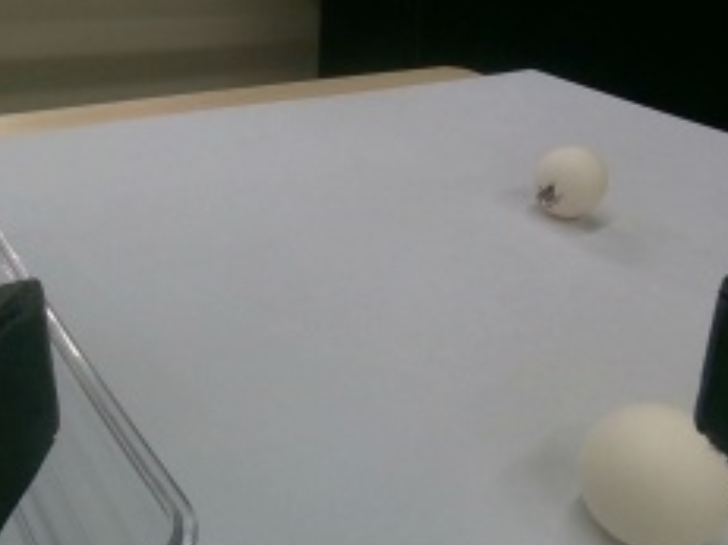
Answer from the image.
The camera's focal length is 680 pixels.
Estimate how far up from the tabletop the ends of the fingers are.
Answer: Approx. 96 mm.
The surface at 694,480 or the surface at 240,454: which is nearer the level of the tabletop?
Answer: The surface at 240,454.
